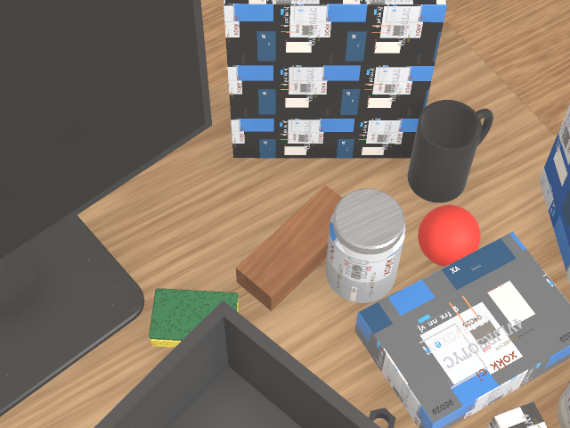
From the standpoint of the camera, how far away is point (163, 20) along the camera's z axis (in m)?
0.869

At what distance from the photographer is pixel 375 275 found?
1001 millimetres

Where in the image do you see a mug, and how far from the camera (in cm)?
(440, 164), 106.2 cm

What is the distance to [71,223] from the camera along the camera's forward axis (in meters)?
1.095

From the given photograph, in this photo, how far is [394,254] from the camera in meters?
0.981

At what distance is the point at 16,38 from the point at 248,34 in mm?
275

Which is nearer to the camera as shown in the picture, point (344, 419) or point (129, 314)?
point (344, 419)

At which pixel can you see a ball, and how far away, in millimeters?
[448, 234], 1030 millimeters

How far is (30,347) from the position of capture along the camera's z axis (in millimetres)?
1017

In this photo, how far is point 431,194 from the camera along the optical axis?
111.4 cm

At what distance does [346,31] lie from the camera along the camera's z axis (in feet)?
3.186

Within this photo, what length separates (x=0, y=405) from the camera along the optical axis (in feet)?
3.227

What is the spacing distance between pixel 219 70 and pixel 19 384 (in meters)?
1.237

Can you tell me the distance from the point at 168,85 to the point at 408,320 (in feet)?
1.093

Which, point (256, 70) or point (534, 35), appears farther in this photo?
point (534, 35)

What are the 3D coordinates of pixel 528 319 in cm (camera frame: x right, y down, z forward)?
(24.6, 10.6, 99.7)

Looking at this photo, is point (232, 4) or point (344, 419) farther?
point (232, 4)

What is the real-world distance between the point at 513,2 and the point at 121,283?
4.853 ft

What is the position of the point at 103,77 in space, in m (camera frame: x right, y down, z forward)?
(-0.159, -0.120, 0.867)
